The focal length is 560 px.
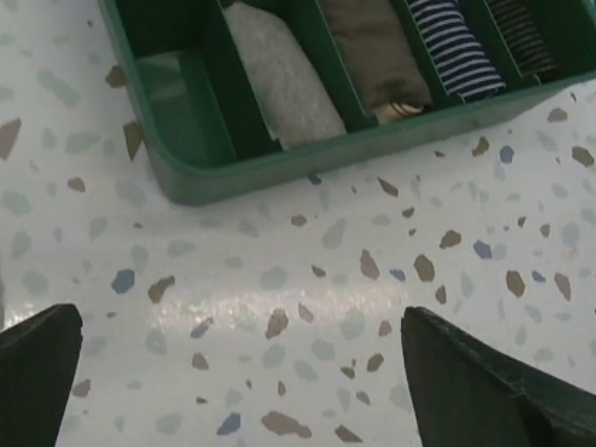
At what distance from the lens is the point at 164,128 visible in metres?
0.350

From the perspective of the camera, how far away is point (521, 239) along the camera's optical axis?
16.10 inches

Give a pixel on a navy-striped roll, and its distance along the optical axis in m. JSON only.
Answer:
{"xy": [447, 26], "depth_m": 0.365}

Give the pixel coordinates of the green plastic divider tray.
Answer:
(162, 175)

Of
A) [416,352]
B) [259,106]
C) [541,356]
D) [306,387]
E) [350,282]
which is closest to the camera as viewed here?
[416,352]

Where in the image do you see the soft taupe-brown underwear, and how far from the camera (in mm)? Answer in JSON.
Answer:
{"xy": [376, 43], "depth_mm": 340}

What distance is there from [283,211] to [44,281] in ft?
0.494

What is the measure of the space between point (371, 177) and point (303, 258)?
0.079 m

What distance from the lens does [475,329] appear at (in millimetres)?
378

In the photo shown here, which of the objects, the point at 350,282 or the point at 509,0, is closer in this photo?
the point at 350,282

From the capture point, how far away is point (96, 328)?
1.013 ft

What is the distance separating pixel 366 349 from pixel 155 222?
0.153m

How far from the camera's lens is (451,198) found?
0.402 m

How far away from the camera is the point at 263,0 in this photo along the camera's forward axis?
1.143 feet

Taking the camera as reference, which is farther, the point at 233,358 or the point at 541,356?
the point at 541,356

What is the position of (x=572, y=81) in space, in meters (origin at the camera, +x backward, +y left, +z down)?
(-0.346, -0.168, -0.087)

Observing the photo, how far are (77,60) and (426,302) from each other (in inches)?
10.88

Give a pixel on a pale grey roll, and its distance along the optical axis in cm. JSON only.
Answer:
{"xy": [283, 69], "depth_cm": 33.4}

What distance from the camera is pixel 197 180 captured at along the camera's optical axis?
10.64 inches

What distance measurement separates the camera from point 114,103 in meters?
0.348

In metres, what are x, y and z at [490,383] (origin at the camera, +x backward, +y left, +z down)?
(-0.095, -0.032, 0.027)
